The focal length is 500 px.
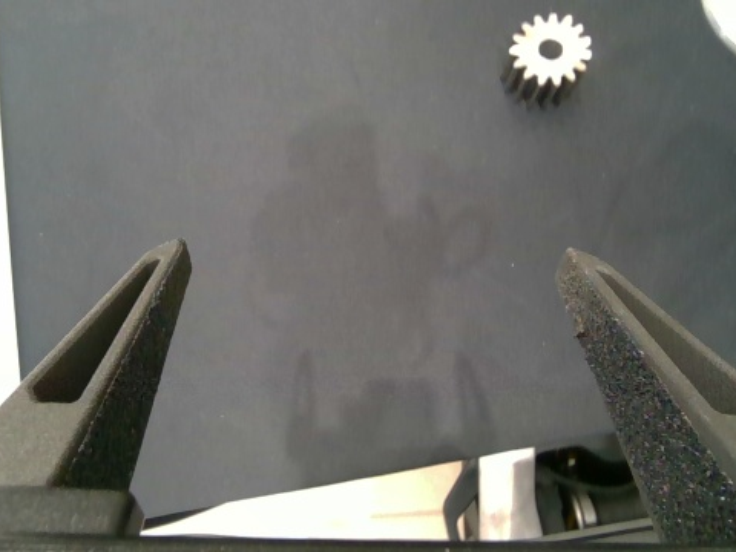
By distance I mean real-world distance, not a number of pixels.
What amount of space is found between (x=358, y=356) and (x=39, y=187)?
0.27 m

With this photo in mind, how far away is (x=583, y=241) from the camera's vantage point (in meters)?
0.34

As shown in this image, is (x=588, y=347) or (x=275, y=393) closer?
(x=588, y=347)

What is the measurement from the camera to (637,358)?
95 millimetres

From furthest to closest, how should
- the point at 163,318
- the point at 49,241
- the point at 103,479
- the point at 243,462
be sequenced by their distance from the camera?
the point at 49,241, the point at 243,462, the point at 163,318, the point at 103,479

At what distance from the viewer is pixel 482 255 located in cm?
33.8

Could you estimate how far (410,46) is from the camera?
14.39 inches

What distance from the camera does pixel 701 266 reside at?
13.14 inches

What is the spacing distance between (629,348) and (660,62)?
0.34 meters

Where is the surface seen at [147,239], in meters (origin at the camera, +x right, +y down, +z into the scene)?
(-0.158, -0.026, 0.346)

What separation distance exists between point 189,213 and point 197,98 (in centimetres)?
9.0

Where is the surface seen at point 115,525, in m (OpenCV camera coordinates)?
(-0.031, 0.031, 0.059)

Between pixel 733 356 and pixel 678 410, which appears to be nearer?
pixel 678 410

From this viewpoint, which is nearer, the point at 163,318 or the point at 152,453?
the point at 163,318

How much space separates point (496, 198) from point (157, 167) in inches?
9.57

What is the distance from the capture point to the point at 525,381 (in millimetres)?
324

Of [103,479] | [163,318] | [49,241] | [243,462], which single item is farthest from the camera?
[49,241]

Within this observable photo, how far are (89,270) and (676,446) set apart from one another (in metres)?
0.36

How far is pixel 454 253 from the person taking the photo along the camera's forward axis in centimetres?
33.9

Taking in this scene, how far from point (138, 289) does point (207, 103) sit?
11.87 inches

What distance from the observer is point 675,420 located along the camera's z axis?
0.275 ft

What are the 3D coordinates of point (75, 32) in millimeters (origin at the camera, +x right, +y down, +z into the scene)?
(-232, -193, 376)

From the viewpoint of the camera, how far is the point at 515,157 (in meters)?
0.35
